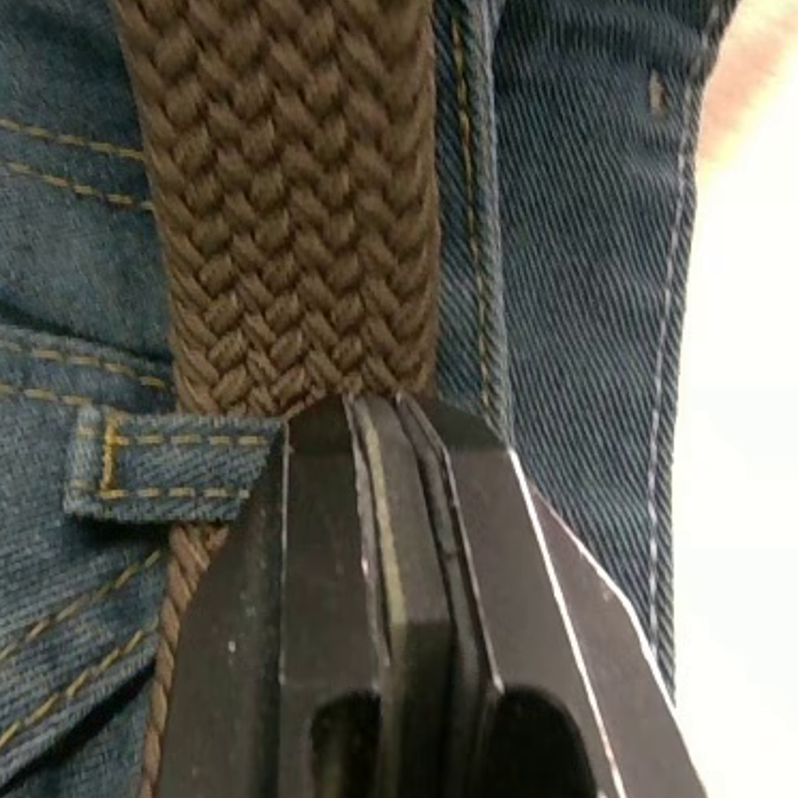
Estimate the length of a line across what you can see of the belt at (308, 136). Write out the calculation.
Physical size ≈ 2.8 cm
Opposite edges: (144, 141), (433, 133)
Size in pixels = √((433 - 144)² + (141 - 133)²) = 289 px
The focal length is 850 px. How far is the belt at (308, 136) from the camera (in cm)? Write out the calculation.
Depth = focal length · physical size / size in pixels = 850 · 2.8 / 289 = 8.2 cm
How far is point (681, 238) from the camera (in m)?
0.111
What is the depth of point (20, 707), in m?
0.082
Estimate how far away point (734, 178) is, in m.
0.127
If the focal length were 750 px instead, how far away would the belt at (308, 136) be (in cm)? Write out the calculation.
Depth = focal length · physical size / size in pixels = 750 · 2.8 / 289 = 7.3 cm
